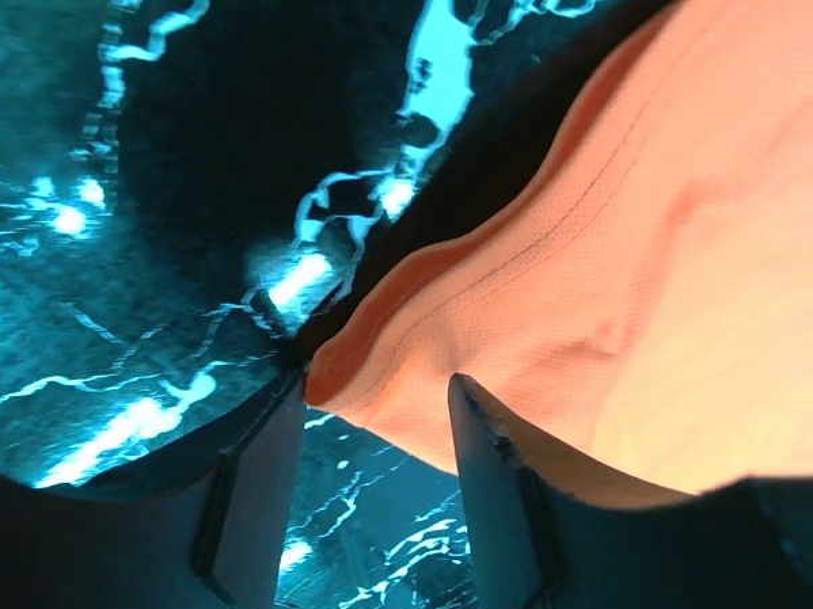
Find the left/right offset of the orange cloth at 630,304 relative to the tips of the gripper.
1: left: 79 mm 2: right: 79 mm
2
